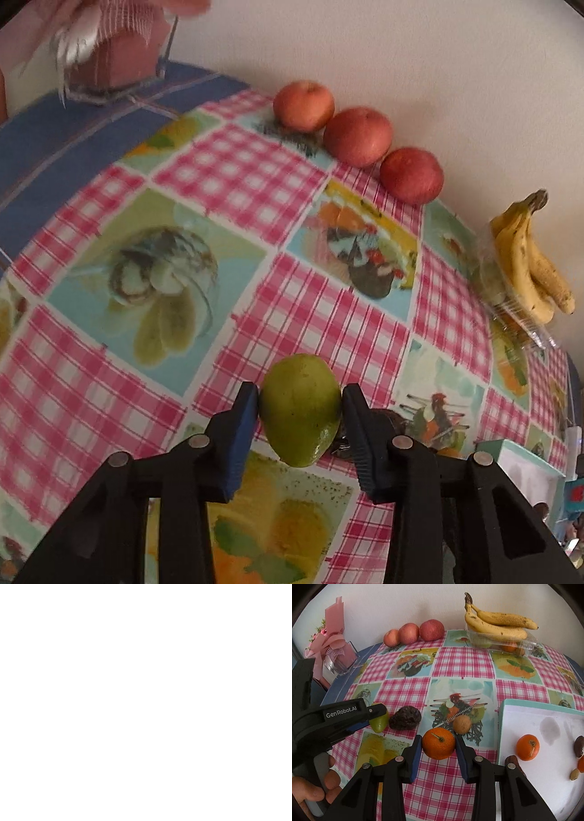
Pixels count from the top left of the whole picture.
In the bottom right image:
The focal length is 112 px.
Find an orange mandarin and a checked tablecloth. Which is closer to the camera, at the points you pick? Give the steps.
Orange mandarin: at (439, 743), depth ≈ 10.5 cm
Checked tablecloth: at (438, 781), depth ≈ 13.1 cm
Comparison: 10.5 < 13.1
Answer: orange mandarin
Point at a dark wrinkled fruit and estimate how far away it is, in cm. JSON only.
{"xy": [405, 718], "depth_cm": 15.5}
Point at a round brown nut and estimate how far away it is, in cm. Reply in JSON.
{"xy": [462, 724], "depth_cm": 14.3}
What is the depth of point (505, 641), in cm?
18.3
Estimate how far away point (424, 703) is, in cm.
19.6
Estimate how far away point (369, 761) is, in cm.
16.2
